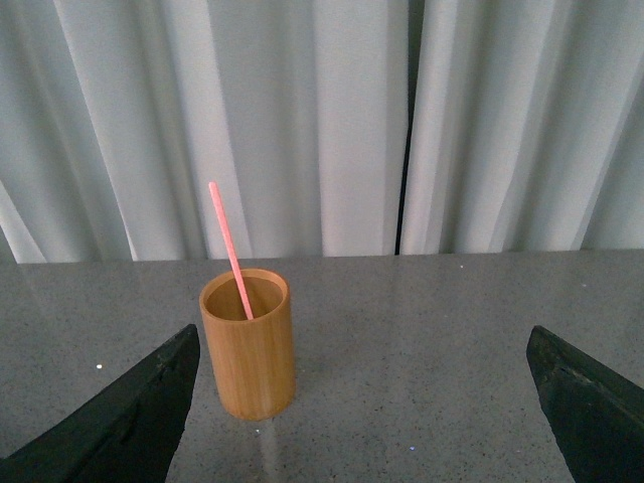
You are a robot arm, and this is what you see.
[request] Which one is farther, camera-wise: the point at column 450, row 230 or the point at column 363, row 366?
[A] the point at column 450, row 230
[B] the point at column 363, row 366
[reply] A
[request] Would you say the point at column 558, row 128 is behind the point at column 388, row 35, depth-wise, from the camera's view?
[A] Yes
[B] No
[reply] A
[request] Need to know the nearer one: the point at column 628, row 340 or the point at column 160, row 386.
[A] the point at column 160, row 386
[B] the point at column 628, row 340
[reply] A
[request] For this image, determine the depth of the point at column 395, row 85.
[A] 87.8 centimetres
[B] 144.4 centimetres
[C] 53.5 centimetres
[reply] C
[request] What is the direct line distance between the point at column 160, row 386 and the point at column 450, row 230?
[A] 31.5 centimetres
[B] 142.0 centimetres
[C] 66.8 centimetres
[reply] C
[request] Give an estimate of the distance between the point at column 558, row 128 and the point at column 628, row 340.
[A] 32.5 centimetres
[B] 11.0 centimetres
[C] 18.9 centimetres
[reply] A
